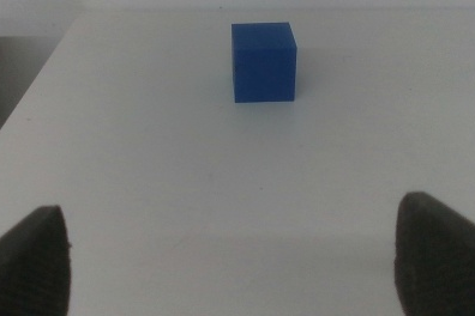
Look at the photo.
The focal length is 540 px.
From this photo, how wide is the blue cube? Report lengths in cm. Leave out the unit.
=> 5.0
